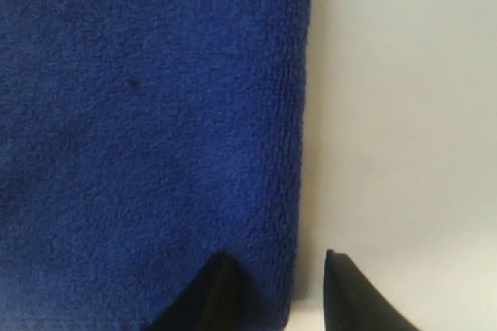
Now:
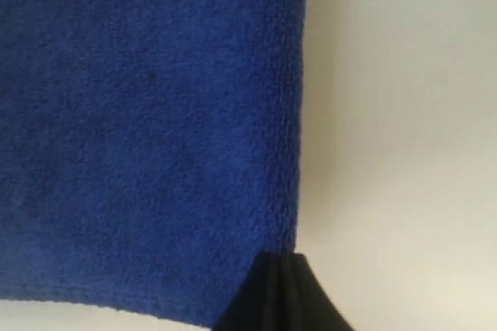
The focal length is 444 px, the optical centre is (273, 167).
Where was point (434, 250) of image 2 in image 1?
out of view
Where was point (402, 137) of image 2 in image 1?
out of view
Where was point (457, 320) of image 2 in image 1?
out of view
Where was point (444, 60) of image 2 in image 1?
out of view
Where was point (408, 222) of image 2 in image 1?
out of view
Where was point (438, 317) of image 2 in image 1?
out of view
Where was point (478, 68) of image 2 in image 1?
out of view
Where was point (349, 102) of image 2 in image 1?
out of view
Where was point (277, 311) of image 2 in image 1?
on the gripper
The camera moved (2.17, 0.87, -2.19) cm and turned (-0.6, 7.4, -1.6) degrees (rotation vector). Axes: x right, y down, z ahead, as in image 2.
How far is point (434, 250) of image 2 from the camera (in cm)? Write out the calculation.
In image 1: out of view, so can't triangulate
Depth by eye ≈ 16.7 cm
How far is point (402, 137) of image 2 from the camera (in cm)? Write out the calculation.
In image 1: out of view, so can't triangulate
Depth by eye ≈ 16.0 cm
